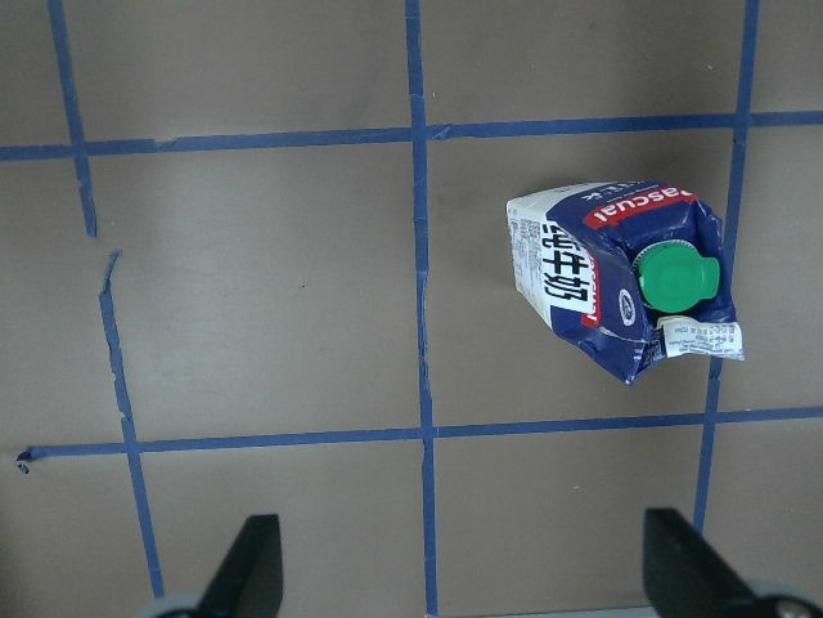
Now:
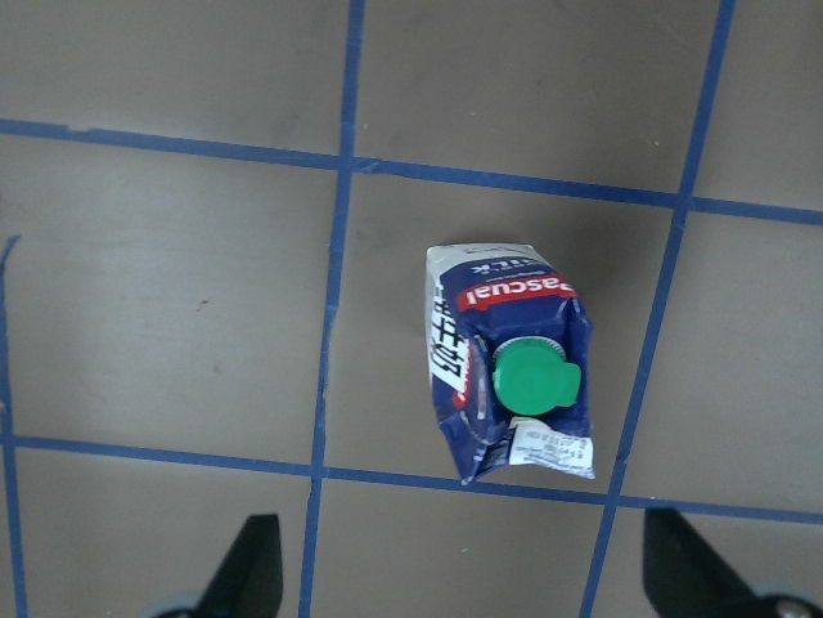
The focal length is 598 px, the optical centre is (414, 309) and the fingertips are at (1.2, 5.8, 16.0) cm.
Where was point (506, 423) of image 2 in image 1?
[653, 325]
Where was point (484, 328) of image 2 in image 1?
[622, 240]
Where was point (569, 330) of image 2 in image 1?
[699, 229]
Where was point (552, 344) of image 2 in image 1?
[686, 244]
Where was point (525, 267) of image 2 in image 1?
[636, 185]
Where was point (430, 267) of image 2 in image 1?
[516, 215]
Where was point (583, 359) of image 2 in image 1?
[719, 252]
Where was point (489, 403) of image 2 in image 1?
[640, 306]
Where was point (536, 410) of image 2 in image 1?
[683, 305]
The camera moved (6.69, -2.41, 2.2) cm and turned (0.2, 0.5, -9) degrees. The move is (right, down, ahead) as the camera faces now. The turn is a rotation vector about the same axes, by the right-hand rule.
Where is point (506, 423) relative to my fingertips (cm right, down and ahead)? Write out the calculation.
Same point in image 1: (653, 325)
Lens distortion: small
Without the rotation = (653, 325) rotated by (-0.2, -0.5, 9) degrees = (641, 364)
Disparity in x = 641 - 506 = 135 px
Pixels from centre = 641 - 414 = 227 px
Depth = (focal length * move right - pixels from centre * move ahead) / disparity = (598 * 6.69 - 227 * 2.2) / 135 = (4000.62 - 499.4) / 135 = 3501.22 / 135 = 25.9 cm
Right of the camera = (x - centre x) * depth / focal length = (506 - 414) * 25.9 / 598 = 4.0 cm
Down from the camera = (y - centre y) * depth / focal length = (423 - 309) * 25.9 / 598 = 4.9 cm
From the fingertips = (right, down, depth) - fingertips = (4.0, 4.9, 25.9) - (1.2, 5.8, 16.0) = (2.8, -0.9, 9.9) cm
Is that point where the fingertips would close? no
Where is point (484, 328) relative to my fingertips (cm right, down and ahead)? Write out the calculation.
Same point in image 1: (622, 240)
Lens distortion: small
Without the rotation = (622, 240) rotated by (-0.2, -0.5, 9) degrees = (624, 275)
Disparity in x = 624 - 484 = 140 px
Pixels from centre = 624 - 414 = 210 px
Depth = (focal length * move right - pixels from centre * move ahead) / disparity = (598 * 6.69 - 210 * 2.2) / 140 = (4000.62 - 462) / 140 = 3538.62 / 140 = 25.3 cm
Right of the camera = (x - centre x) * depth / focal length = (484 - 414) * 25.3 / 598 = 3.0 cm
Down from the camera = (y - centre y) * depth / focal length = (328 - 309) * 25.3 / 598 = 0.8 cm
From the fingertips = (right, down, depth) - fingertips = (3.0, 0.8, 25.3) - (1.2, 5.8, 16.0) = (1.8, -5.0, 9.3) cm
Is that point where the fingertips would close? no
